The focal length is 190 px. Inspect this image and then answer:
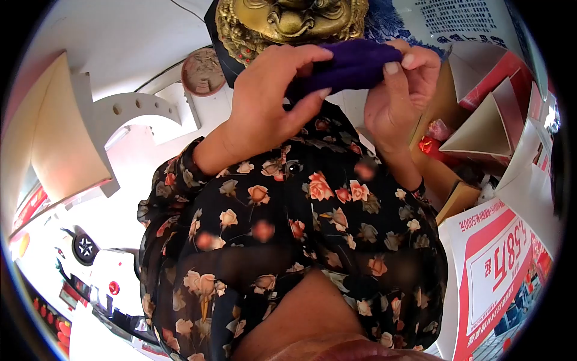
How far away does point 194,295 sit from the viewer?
139mm

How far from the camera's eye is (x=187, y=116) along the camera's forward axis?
1226 millimetres

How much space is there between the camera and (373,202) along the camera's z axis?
0.181m

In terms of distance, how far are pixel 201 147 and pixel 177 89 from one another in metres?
1.254

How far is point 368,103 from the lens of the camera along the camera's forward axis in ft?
0.642

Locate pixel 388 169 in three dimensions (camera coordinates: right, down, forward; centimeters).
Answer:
(14.5, -0.7, 22.5)

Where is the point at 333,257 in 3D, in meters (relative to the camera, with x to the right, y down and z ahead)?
(0.050, 0.082, 0.165)

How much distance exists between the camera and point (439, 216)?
0.456 meters

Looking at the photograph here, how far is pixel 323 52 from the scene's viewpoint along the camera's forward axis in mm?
122

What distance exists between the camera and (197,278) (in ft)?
0.495

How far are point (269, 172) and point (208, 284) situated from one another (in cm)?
13.9

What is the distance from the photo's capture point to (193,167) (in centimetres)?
21.8

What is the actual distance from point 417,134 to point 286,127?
31.33 inches

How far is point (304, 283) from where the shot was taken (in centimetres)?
14.2

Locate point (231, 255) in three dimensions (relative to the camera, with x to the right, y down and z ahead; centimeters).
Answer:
(-4.7, 7.6, 15.8)
